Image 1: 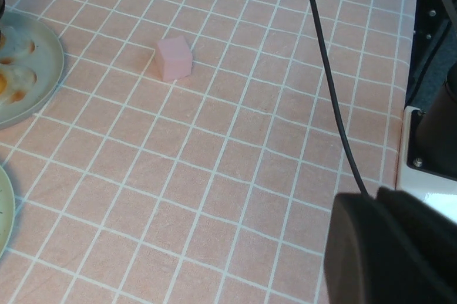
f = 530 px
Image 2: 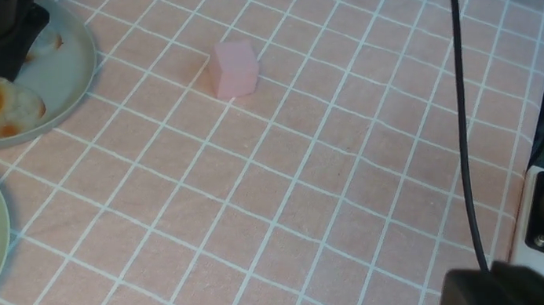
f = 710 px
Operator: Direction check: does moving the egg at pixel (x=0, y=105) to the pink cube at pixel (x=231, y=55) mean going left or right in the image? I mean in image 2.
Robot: right
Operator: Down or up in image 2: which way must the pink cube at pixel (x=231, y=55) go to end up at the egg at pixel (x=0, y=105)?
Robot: down
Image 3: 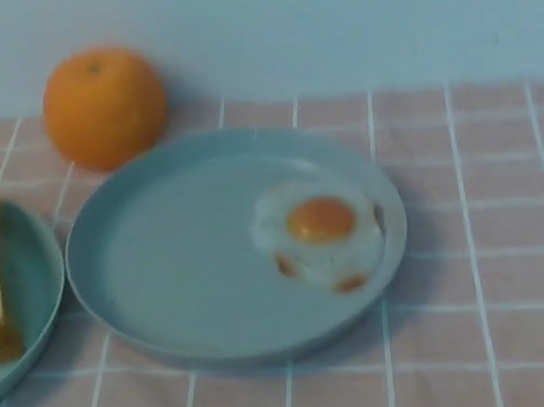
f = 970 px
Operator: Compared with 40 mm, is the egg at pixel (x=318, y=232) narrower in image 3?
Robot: No
